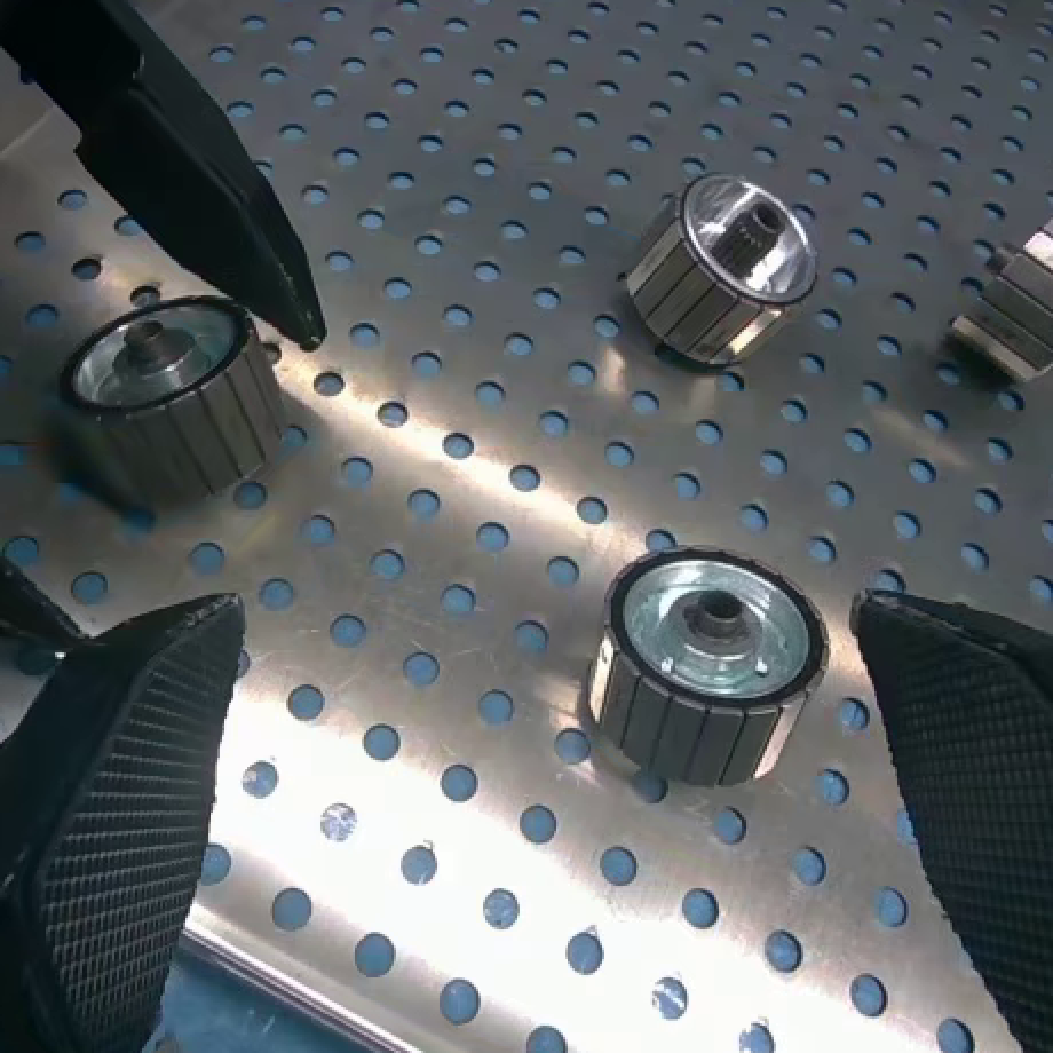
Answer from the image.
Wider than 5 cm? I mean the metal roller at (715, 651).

no

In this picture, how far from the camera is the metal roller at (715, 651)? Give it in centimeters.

roughly 15.2 cm

